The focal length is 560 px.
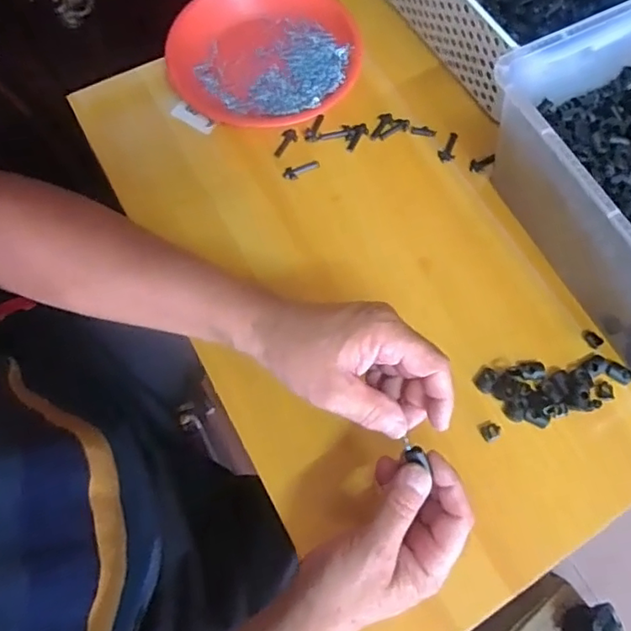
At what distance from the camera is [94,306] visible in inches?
16.41

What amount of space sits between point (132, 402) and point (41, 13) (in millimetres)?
424

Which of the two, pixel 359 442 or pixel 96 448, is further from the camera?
pixel 359 442

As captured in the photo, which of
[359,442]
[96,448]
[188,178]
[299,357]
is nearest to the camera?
[299,357]

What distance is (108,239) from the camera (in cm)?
40.1

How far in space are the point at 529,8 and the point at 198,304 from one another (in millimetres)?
431

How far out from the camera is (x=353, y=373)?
36.1cm

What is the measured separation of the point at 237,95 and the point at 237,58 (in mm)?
47

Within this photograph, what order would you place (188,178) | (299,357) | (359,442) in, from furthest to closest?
(188,178) → (359,442) → (299,357)

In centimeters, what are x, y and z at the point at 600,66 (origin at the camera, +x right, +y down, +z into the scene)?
(26.3, -23.1, 47.7)

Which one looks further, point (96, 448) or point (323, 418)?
point (323, 418)

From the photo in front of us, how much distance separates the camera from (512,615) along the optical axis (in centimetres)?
66.8

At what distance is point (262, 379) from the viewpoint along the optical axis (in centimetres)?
48.8

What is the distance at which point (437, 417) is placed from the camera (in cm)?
36.3

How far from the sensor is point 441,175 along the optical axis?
535 millimetres

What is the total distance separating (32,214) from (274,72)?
0.949ft

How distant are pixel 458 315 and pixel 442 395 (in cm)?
14.8

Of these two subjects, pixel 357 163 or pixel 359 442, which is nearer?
pixel 359 442

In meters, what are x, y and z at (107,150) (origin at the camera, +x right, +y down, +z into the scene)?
(-0.267, -0.221, 0.751)

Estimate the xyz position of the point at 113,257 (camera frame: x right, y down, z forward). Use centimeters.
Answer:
(-13.4, -4.3, 39.6)

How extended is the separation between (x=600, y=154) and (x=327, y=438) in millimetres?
341

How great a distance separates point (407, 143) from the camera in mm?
546

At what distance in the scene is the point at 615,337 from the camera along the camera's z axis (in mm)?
468
